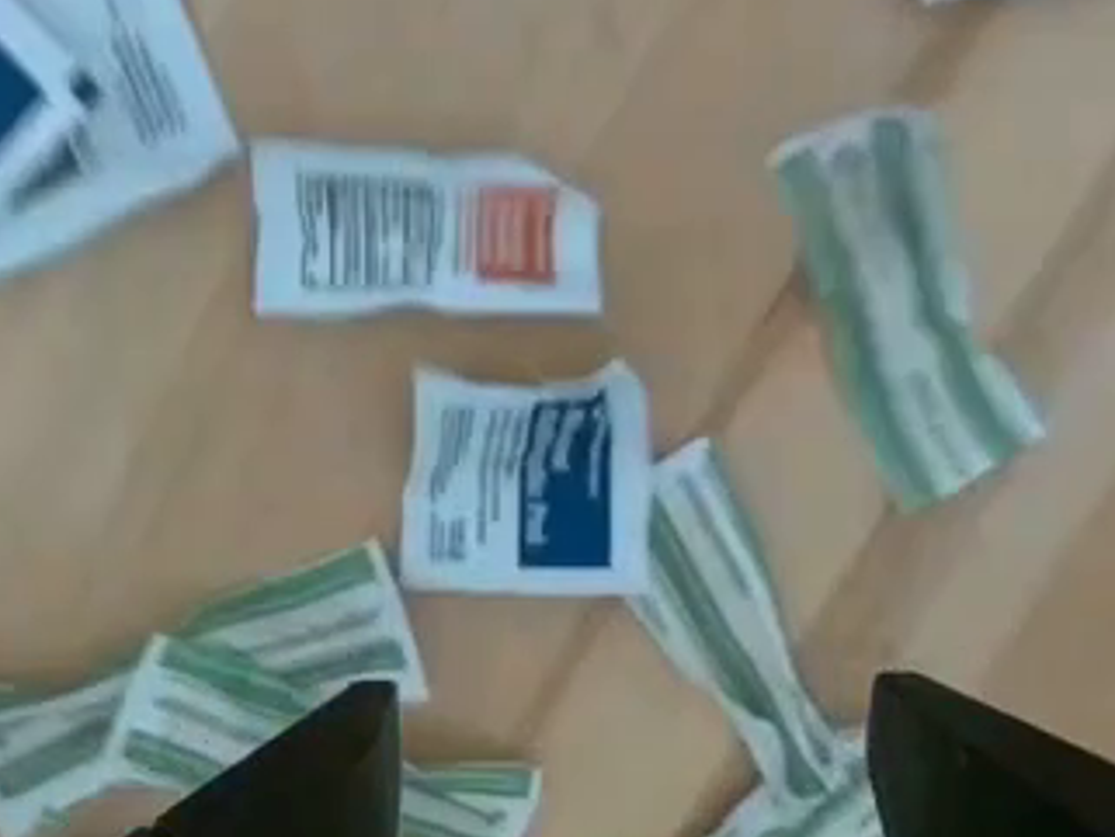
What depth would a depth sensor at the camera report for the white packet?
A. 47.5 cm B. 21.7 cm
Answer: B
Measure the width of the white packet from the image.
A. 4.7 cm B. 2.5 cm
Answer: A
